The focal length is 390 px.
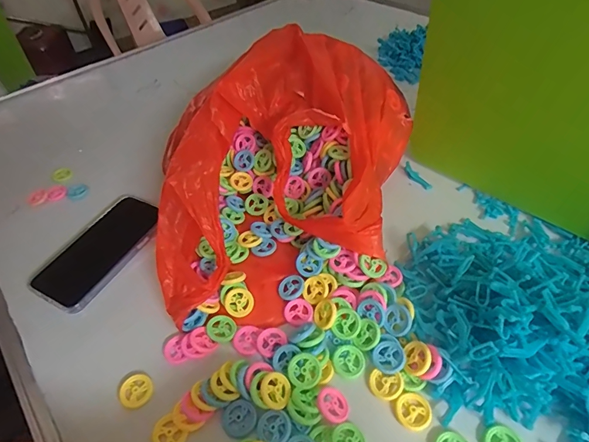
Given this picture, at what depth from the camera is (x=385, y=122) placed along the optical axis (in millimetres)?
481

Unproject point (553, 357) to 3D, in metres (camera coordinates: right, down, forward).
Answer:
(0.209, 0.110, 0.316)

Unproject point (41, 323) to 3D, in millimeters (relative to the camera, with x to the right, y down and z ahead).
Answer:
(-266, 108, 411)

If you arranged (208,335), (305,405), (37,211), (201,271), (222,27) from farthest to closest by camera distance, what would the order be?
1. (222,27)
2. (37,211)
3. (201,271)
4. (208,335)
5. (305,405)

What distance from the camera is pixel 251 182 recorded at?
513 mm

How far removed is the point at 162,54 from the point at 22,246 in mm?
557

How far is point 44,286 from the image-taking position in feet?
1.453

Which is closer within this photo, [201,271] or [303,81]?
[201,271]

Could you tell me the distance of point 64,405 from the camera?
0.399m

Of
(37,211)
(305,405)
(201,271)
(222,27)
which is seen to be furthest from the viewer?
(222,27)

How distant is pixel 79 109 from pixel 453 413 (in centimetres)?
93.5

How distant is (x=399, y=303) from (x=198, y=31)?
88.1 cm

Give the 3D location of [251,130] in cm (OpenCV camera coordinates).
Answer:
(-6.0, -12.4, 53.8)

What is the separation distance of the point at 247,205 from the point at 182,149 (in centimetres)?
11.1

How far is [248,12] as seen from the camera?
102.6 cm

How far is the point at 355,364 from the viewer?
0.360m

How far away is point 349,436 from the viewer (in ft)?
1.045

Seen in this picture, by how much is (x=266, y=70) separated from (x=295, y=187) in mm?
168

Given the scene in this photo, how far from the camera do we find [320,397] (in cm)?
33.3

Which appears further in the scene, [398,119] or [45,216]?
[45,216]

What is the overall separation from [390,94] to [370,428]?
1.253 feet

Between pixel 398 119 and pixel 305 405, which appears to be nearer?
pixel 305 405

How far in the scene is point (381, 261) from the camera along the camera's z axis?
1.322 feet
